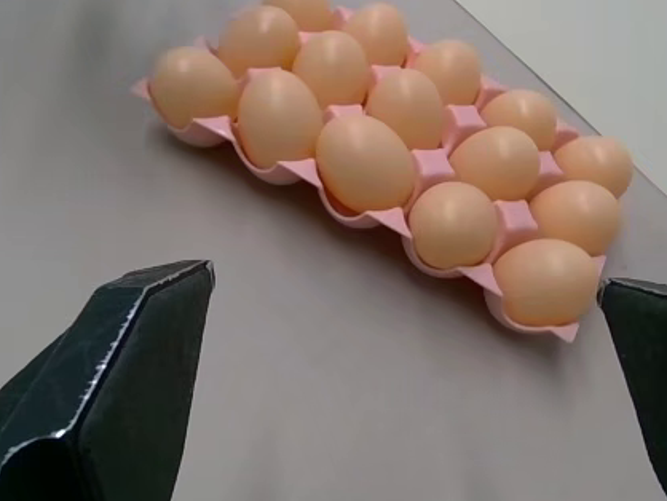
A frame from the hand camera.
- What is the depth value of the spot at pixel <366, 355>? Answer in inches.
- 10.3 inches
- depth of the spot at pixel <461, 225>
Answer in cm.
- 26.0 centimetres
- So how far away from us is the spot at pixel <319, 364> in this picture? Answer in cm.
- 25.4 centimetres
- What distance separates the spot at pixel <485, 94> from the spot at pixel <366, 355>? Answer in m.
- 0.171 metres
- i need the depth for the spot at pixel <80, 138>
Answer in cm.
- 30.3 centimetres
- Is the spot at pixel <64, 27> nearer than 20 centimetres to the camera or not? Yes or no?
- no
